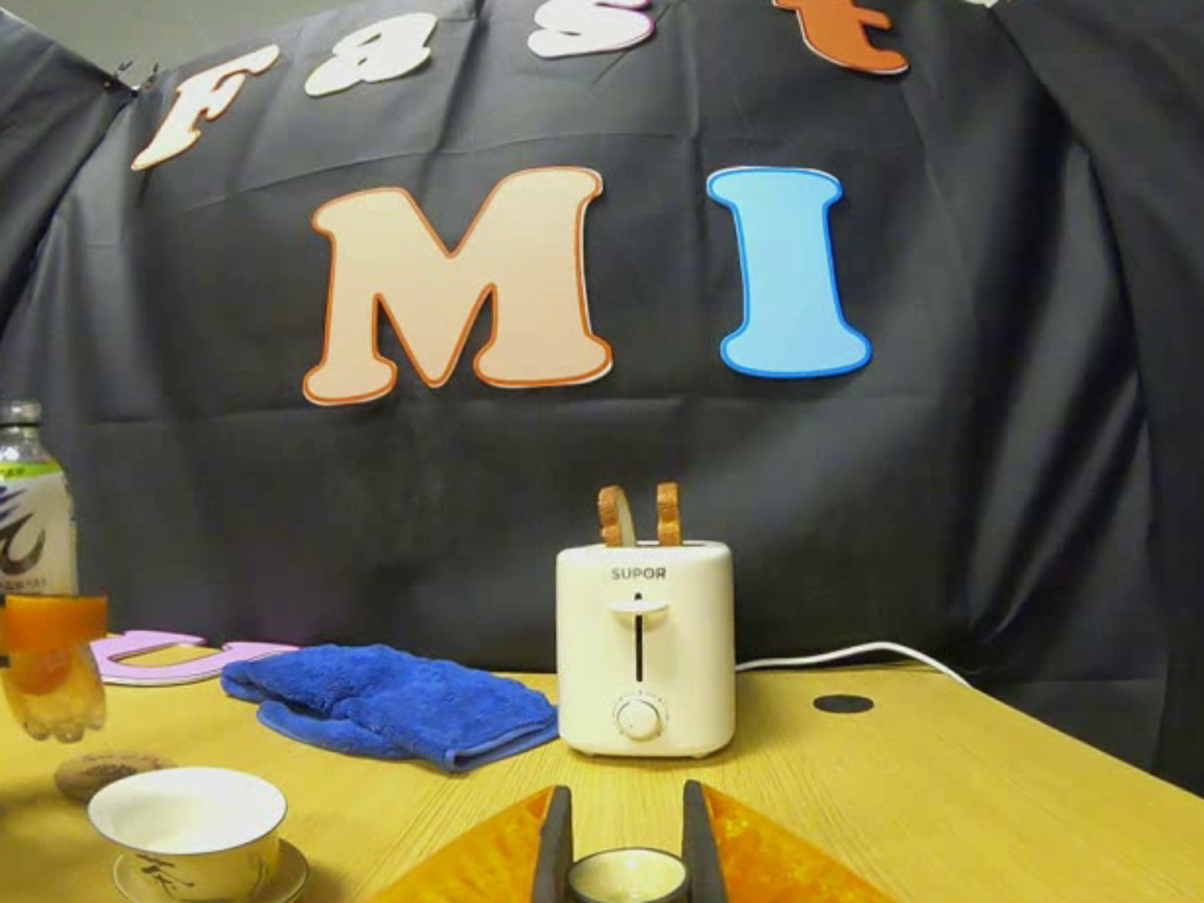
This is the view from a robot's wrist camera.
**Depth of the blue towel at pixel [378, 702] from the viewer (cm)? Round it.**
46

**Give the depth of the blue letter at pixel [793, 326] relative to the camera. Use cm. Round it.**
66

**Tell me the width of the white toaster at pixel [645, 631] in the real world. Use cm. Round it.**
13

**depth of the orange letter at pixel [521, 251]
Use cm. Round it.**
67

